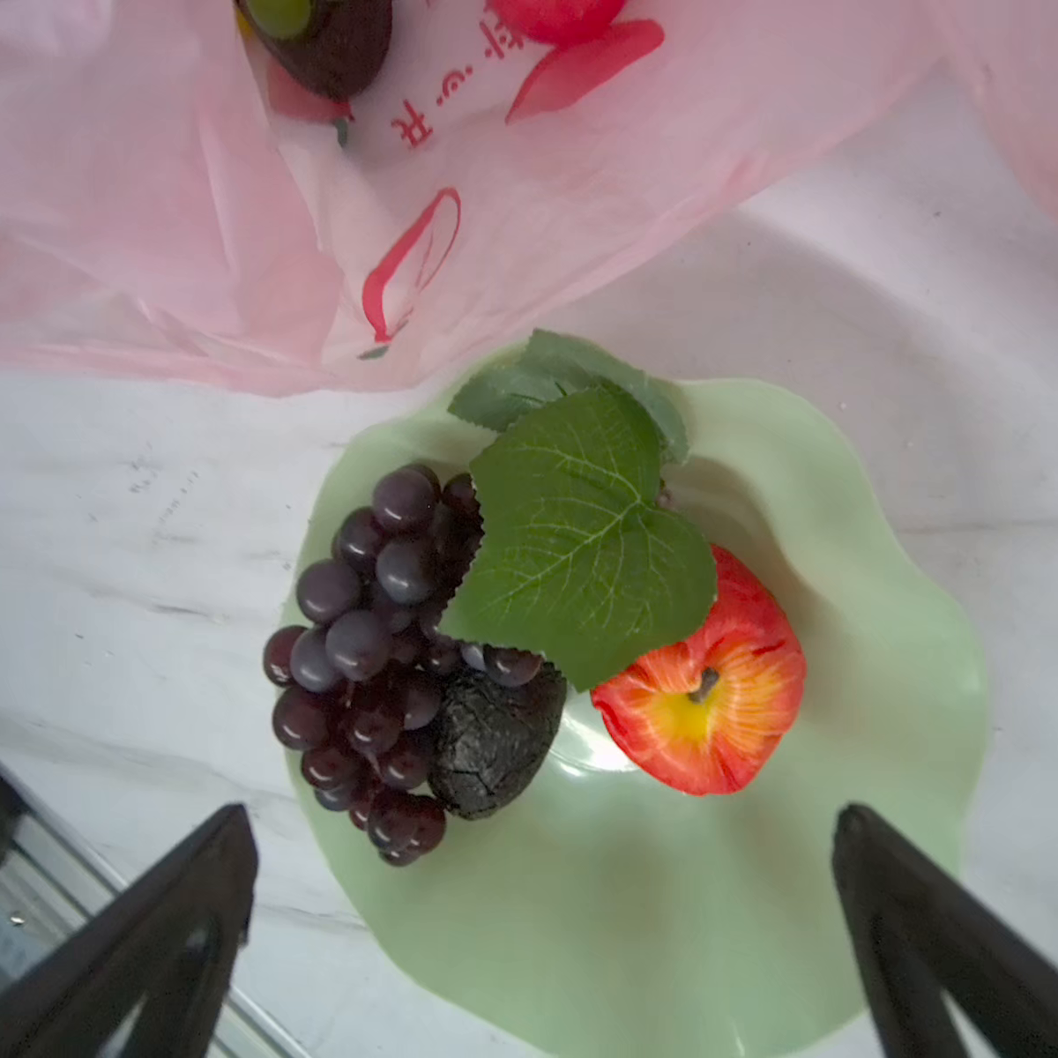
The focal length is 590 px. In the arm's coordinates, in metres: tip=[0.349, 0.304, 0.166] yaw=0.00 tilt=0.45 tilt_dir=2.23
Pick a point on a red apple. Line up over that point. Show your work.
Red apple: at (698, 711)
Where the gripper would land: (601, 674)
Error right in the picture: about 0.026 m
Error up in the picture: about -0.017 m
Picture right, in the arm's axes = (cos(yaw), sin(yaw)) = (cos(0.00), sin(0.00)) = (1.000, 0.000)
Picture up, in the arm's axes = (-sin(yaw), cos(yaw)) = (0.000, 1.000)
Move = error right * picture right + error up * picture up = 0.026 * (1.000, 0.000) + (-0.017) * (0.000, 1.000) = (0.026, -0.017) m
Goal = tip + move = (0.349, 0.304) + (0.026, -0.017) = (0.375, 0.287) m
Distance to move = sqrt(0.026^2 + (-0.017)^2) = 0.031 m
Lined up already (within 0.02 m)? 0.031 >= 0.02, so no
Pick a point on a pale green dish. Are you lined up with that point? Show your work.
Pale green dish: at (628, 916)
Where the gripper would land: (601, 674)
Error right in the picture: about 0.003 m
Error up in the picture: about -0.104 m
Picture right, in the arm's axes = (cos(yaw), sin(yaw)) = (cos(0.00), sin(0.00)) = (1.000, 0.000)
Picture up, in the arm's axes = (-sin(yaw), cos(yaw)) = (0.000, 1.000)
Move = error right * picture right + error up * picture up = 0.003 * (1.000, 0.000) + (-0.104) * (0.000, 1.000) = (0.003, -0.104) m
Goal = tip + move = (0.349, 0.304) + (0.003, -0.104) = (0.352, 0.200) m
Distance to move = sqrt(0.003^2 + (-0.104)^2) = 0.104 m
Lined up (within 0.02 m)? 0.104 >= 0.02, so no
